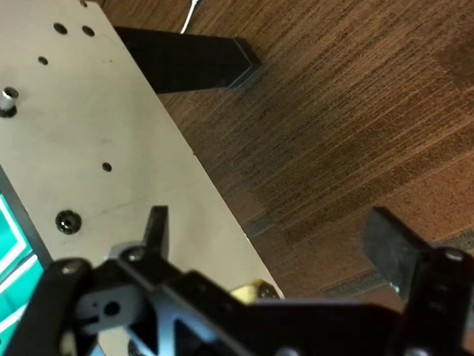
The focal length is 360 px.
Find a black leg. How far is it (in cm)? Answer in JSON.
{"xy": [193, 59], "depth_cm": 81.7}
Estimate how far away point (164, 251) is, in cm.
13.3
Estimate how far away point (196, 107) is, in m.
1.17
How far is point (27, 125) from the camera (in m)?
0.41
